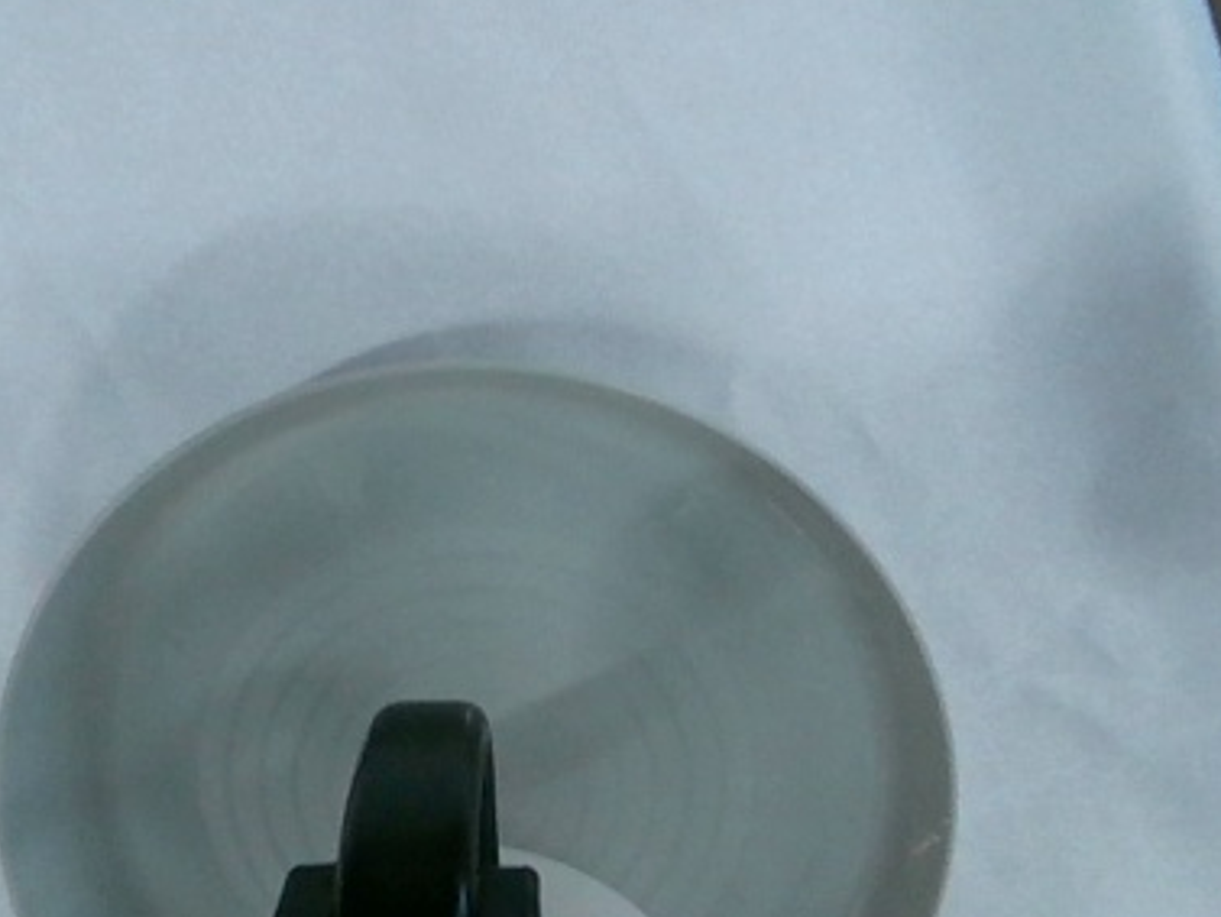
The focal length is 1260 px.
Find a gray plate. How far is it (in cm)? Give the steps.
Pixel: (555, 552)
Opposite edges: (5, 706), (941, 710)
Apparent size = √((941 - 5)² + (710 - 706)²) = 936 px
Actual size ≈ 18.4 cm
Distance = focal length · actual size / apparent size = 1260 · 18.4 / 936 = 24.8 cm
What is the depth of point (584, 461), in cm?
23.3
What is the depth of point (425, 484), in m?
0.235
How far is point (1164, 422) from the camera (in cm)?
23.5
